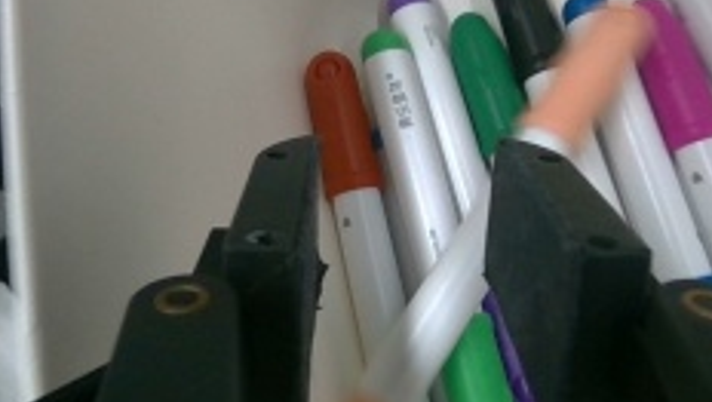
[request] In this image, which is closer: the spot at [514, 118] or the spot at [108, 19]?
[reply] The spot at [108, 19]
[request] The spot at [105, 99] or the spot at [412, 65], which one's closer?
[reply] The spot at [105, 99]
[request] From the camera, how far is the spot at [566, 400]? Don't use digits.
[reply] Eight centimetres
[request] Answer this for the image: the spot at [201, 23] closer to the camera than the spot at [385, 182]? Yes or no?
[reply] Yes
